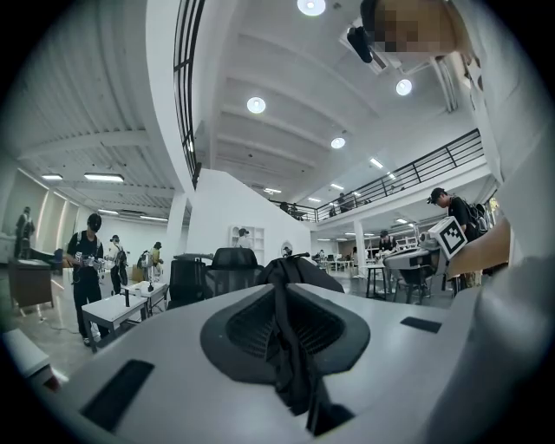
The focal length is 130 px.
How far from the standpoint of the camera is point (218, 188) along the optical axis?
3.675 meters

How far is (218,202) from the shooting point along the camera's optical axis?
140.20 inches

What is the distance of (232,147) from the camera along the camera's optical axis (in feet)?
17.775

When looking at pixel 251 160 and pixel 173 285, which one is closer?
pixel 173 285

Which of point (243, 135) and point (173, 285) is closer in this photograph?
point (173, 285)

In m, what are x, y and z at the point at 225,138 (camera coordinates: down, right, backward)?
(-3.623, -2.280, -4.881)

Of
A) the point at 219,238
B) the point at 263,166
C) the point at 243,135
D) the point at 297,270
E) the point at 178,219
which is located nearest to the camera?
the point at 297,270

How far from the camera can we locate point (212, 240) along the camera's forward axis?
3.223m

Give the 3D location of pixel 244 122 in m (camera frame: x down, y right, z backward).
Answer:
(-3.906, -1.354, -4.337)

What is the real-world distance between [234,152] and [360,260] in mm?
7314

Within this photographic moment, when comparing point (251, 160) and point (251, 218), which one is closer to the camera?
point (251, 218)

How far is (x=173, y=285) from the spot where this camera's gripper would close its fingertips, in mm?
1957

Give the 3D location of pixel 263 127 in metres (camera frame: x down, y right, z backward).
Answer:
(-3.845, -0.627, -4.657)

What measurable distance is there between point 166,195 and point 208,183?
4.168ft

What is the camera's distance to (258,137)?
5.089 metres

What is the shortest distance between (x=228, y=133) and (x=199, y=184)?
290.7 cm

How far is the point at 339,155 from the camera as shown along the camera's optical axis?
5.857 m

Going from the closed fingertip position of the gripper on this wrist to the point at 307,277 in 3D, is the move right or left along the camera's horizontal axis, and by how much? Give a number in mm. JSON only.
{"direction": "right", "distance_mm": 74}

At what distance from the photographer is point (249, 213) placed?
3.844 meters

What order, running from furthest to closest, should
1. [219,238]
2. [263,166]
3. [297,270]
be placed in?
[263,166]
[219,238]
[297,270]

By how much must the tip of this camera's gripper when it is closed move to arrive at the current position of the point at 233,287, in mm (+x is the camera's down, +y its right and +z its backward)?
(453, -352, -804)

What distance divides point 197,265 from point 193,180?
2.942 meters

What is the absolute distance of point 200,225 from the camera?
3232 mm

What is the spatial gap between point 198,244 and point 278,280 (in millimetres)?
3491

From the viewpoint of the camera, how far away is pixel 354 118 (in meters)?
3.902

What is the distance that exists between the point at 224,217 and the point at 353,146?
633.3cm

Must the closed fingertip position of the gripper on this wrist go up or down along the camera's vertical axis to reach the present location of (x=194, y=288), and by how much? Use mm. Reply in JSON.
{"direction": "down", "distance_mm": 853}
